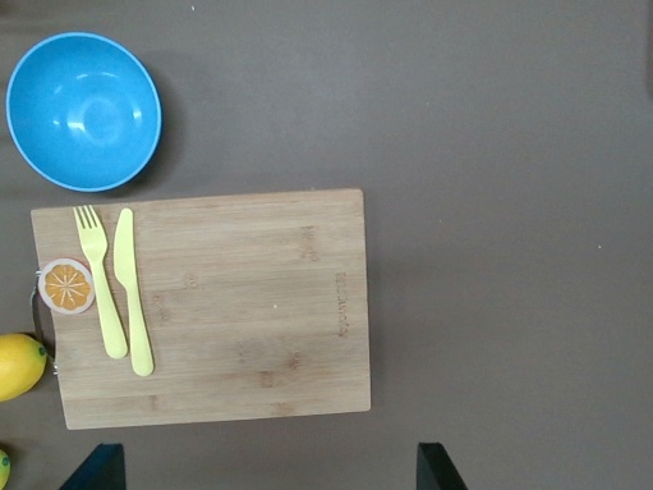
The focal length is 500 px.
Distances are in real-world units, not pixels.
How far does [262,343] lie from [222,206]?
147 mm

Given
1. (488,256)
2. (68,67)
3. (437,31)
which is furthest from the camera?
(488,256)

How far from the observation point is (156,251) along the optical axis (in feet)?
1.604

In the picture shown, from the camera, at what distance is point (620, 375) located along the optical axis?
0.558m

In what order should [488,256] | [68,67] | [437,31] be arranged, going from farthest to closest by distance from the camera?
[488,256], [437,31], [68,67]

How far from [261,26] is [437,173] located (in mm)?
224

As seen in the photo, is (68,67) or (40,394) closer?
(68,67)

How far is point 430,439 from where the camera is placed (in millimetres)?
552

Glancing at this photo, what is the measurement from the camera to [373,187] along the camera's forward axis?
1.667 feet

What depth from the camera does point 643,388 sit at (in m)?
0.563

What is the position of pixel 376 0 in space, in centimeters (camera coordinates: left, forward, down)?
(-4.7, 48.4, -23.3)

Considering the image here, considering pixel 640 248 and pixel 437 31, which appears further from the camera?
pixel 640 248

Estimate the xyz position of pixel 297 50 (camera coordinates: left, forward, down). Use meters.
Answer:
(0.029, 0.484, -0.187)

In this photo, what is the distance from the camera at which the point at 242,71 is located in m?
0.483

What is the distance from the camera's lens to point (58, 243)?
478mm

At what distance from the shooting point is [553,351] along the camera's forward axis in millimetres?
549

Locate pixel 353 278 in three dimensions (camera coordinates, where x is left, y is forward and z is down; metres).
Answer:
(-0.027, 0.509, 0.034)

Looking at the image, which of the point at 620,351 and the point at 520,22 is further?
the point at 620,351

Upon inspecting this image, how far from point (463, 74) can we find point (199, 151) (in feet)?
0.887

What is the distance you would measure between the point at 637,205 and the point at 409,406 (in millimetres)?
320

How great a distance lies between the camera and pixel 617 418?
0.566 m

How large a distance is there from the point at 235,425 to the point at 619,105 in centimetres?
52.0

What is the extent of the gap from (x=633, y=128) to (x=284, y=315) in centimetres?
40.4
